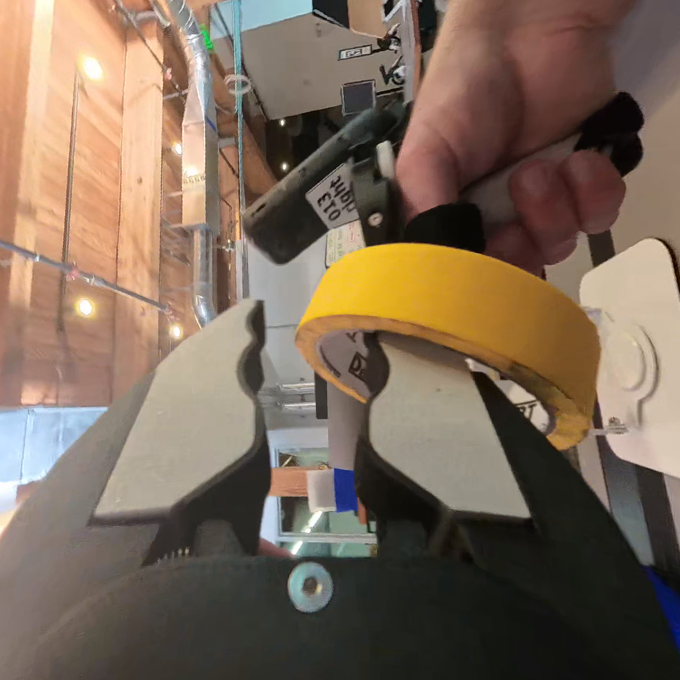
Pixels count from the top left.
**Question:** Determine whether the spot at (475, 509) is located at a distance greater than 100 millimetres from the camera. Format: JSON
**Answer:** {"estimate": false}

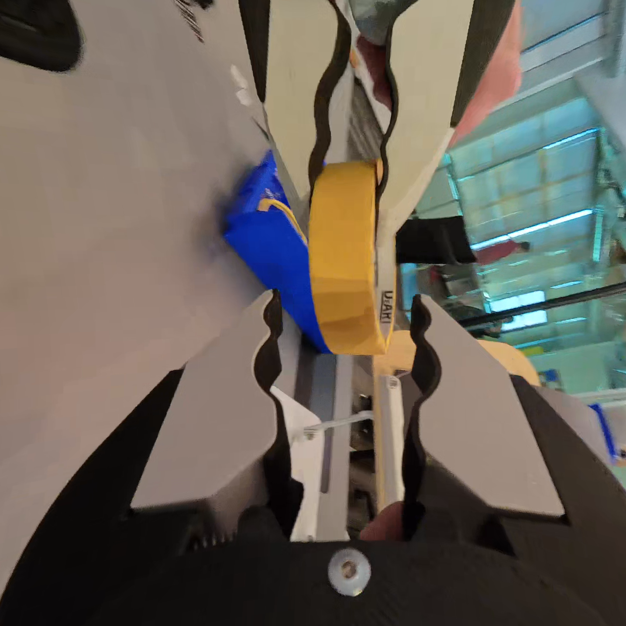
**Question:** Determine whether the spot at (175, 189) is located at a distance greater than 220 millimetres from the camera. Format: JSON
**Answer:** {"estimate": true}

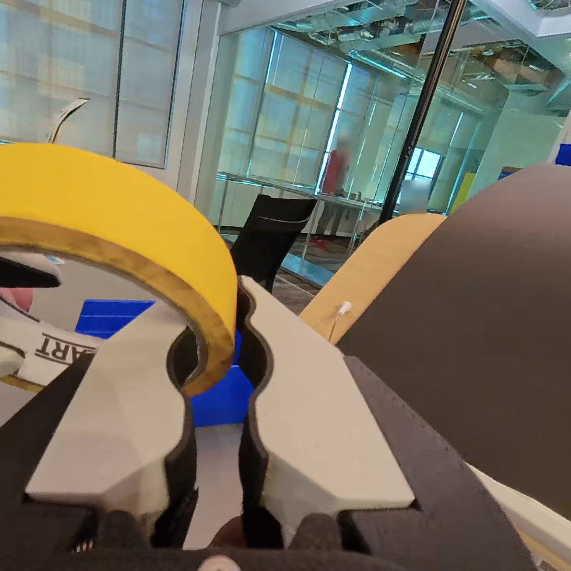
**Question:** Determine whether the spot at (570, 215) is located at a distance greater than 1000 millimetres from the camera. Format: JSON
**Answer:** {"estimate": false}

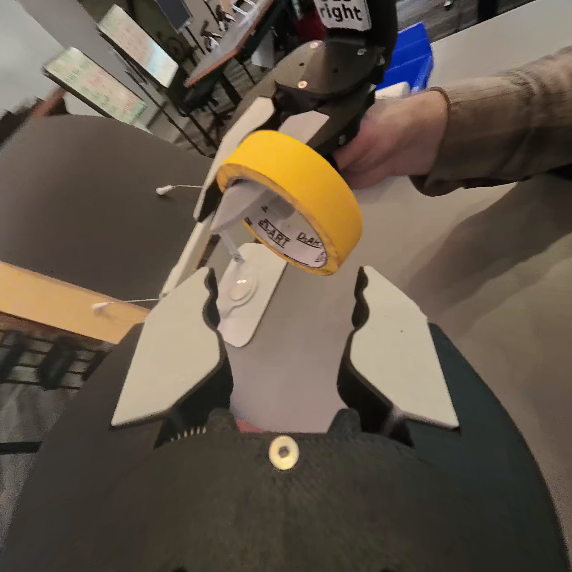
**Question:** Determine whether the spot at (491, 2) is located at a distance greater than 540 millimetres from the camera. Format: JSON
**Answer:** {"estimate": true}

